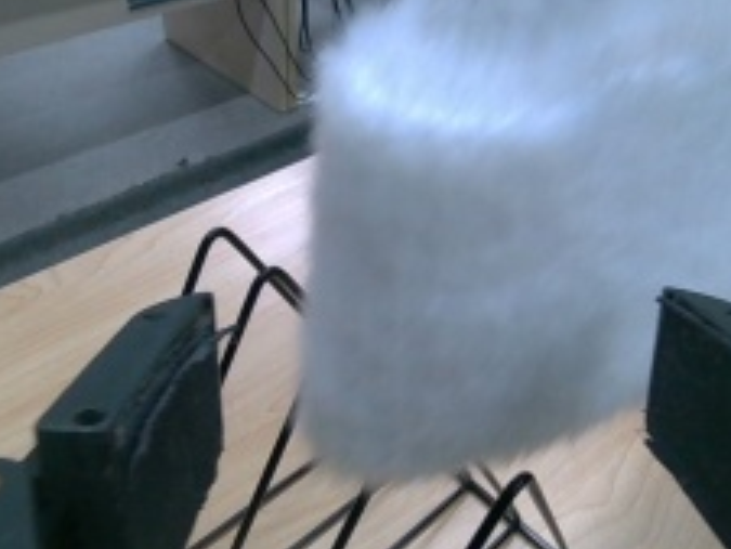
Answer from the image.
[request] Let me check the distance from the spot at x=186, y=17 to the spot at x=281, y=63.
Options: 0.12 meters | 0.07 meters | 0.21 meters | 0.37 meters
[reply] 0.37 meters
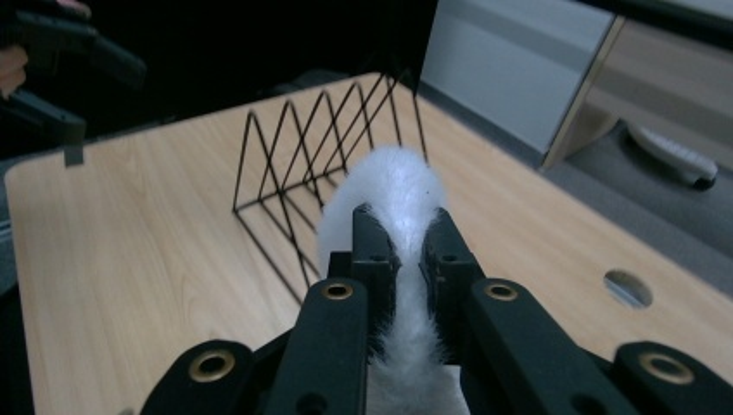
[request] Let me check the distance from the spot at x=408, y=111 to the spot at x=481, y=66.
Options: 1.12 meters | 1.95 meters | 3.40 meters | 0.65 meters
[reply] 1.12 meters
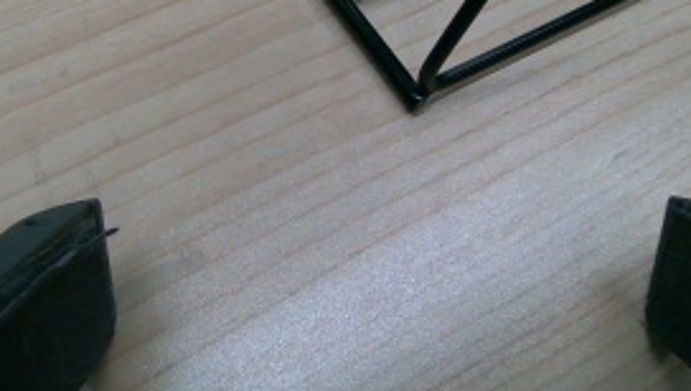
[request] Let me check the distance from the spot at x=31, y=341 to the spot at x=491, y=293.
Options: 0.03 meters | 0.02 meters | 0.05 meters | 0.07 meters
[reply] 0.07 meters
